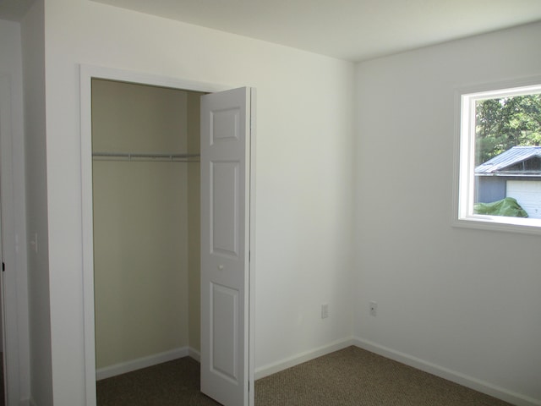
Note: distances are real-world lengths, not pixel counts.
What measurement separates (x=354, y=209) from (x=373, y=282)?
0.68 metres

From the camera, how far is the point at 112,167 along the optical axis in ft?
12.1

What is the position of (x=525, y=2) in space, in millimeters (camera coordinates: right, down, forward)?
(1458, -1144, 2650)

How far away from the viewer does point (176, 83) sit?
9.81 feet

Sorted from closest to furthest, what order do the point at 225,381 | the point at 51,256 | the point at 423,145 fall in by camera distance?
the point at 51,256
the point at 225,381
the point at 423,145

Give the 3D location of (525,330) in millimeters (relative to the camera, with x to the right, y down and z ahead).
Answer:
(1725, 861, 3135)

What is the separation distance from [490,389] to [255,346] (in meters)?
1.72

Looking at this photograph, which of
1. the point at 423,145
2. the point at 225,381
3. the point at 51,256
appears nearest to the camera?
the point at 51,256

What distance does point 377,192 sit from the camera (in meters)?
4.06

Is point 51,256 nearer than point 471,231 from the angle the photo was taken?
Yes

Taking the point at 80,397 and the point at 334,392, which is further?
the point at 334,392

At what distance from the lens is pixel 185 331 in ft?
13.4

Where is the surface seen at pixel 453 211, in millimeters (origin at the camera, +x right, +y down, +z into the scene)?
(1384, 67, 3504)

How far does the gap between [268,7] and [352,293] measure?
2644 millimetres

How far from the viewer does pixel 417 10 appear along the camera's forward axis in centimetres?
275

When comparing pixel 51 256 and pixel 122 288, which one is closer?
pixel 51 256

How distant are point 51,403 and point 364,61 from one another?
349 centimetres

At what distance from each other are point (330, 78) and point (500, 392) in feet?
8.98

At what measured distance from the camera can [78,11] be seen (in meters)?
2.59

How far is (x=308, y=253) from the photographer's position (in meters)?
3.91

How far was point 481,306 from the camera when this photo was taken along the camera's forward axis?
11.0 feet

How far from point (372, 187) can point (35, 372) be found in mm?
2949

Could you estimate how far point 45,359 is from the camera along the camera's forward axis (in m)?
2.77
